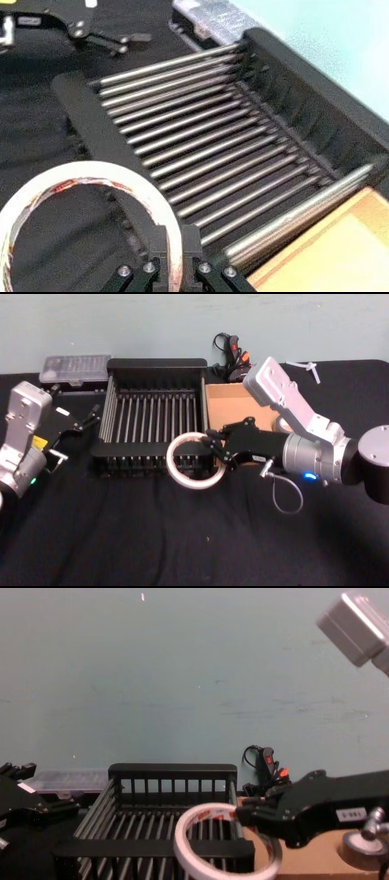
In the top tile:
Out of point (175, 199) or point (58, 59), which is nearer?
point (175, 199)

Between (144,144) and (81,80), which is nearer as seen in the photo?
(81,80)

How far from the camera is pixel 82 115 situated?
0.963ft

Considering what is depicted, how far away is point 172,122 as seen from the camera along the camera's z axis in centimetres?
42.5

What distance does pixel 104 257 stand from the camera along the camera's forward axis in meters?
0.308

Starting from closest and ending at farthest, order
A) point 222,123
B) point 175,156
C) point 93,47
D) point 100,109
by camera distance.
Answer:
point 100,109 → point 93,47 → point 175,156 → point 222,123

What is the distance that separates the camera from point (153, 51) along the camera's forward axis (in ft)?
1.713

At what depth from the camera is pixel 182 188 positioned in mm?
366

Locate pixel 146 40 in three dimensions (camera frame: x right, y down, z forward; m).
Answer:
(-0.046, -0.101, 0.339)

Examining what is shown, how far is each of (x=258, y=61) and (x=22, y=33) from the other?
334 millimetres

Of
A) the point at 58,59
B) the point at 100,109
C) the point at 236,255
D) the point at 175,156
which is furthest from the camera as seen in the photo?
the point at 58,59

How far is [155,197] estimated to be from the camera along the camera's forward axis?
18.4 centimetres

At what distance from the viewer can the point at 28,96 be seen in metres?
0.415

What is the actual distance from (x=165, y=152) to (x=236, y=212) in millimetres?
94

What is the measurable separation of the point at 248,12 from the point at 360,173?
1.082 ft

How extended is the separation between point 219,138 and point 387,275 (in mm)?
205

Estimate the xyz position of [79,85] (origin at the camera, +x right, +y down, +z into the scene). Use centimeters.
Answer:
(-10.4, -5.5, 31.7)

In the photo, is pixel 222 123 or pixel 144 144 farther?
pixel 222 123

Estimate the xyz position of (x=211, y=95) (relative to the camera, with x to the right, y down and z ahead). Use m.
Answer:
(0.021, -0.065, 0.467)

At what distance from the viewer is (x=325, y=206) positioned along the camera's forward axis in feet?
1.057

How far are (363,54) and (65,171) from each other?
0.389 m

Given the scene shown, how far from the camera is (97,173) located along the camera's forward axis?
18.6 centimetres

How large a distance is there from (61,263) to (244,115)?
0.264m
